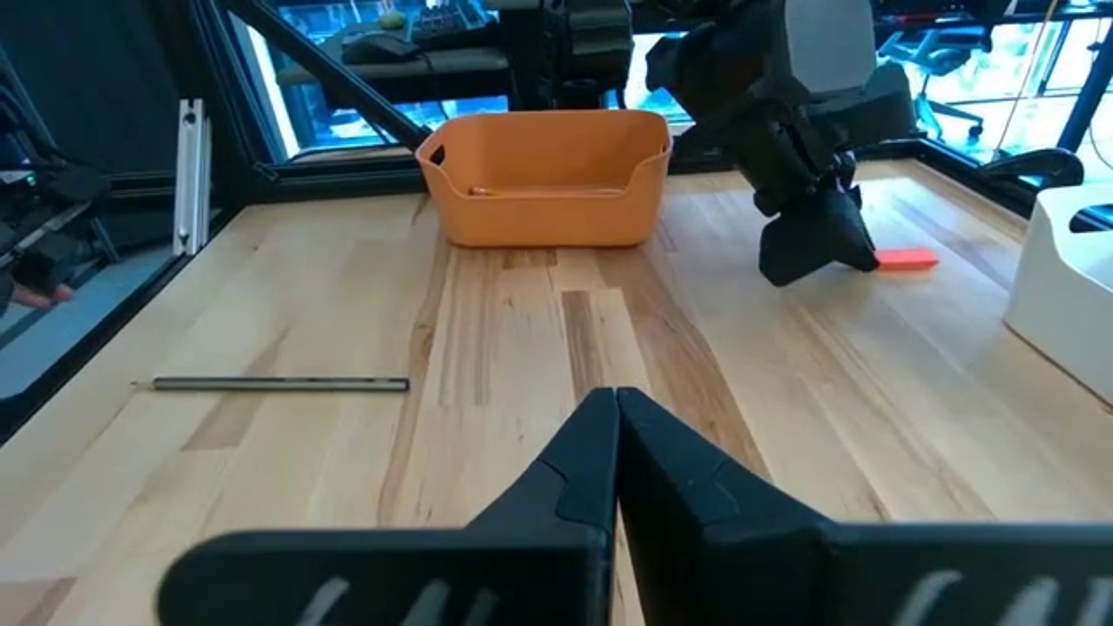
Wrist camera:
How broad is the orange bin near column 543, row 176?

approx. 18.4 centimetres

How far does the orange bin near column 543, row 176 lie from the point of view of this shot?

approx. 56.5 centimetres

